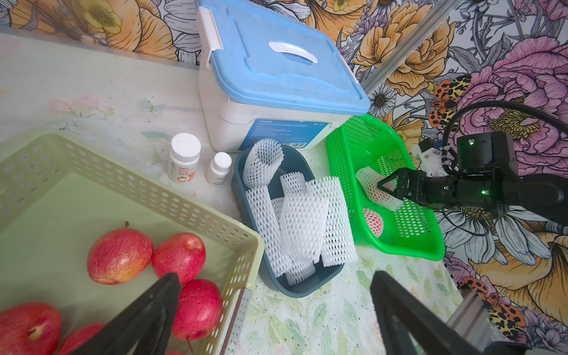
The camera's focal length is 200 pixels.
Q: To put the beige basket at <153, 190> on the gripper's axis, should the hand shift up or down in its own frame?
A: It's down in the gripper's frame.
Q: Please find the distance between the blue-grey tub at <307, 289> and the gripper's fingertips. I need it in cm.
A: It measures 23.1 centimetres.
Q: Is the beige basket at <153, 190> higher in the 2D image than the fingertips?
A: Yes.
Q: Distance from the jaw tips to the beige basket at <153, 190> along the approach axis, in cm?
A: Around 15.8 centimetres to go.
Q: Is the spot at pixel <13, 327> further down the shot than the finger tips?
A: Yes.
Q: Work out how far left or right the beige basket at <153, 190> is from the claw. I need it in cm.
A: Probably 16.1 centimetres to the left.
